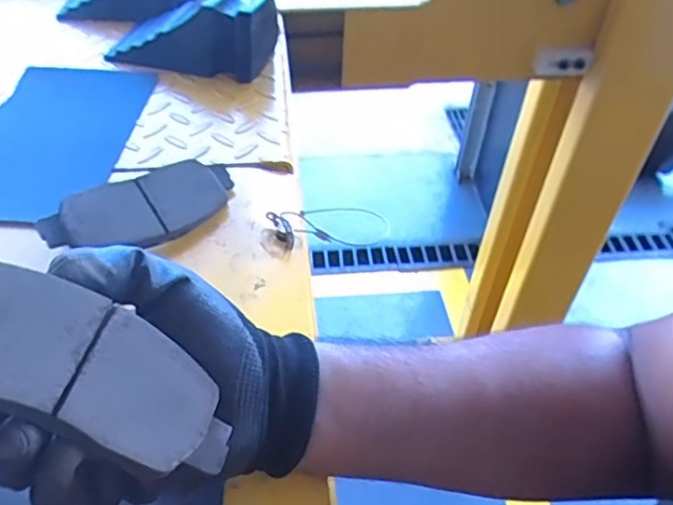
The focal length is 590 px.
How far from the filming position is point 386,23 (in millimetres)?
1004

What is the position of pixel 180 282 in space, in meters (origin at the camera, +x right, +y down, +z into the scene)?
(-0.073, 0.014, 0.270)

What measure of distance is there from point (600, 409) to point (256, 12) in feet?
1.531

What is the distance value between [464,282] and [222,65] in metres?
1.622

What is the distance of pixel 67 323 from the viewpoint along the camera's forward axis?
0.236 m

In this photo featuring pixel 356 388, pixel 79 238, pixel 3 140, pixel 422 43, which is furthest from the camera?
pixel 422 43

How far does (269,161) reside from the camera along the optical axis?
502 millimetres

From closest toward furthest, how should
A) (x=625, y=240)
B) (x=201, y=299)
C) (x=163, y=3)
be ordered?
(x=201, y=299)
(x=163, y=3)
(x=625, y=240)

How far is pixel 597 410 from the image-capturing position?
0.324 m

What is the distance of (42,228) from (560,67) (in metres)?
0.867

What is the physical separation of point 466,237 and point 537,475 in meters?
2.070

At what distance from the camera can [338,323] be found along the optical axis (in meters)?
1.886

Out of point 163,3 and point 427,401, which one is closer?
point 427,401

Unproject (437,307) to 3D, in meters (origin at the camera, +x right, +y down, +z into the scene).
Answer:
(0.334, 0.182, 1.983)

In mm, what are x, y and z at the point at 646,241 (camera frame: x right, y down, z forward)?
(1258, -43, 2462)

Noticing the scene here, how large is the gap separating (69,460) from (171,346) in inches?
2.39

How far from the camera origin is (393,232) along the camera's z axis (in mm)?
2390

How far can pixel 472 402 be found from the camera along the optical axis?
0.315 m

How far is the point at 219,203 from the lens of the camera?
1.445 feet

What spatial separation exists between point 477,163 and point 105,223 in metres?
2.268

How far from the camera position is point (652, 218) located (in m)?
2.527

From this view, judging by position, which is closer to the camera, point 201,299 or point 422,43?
point 201,299

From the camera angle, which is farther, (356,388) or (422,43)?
(422,43)
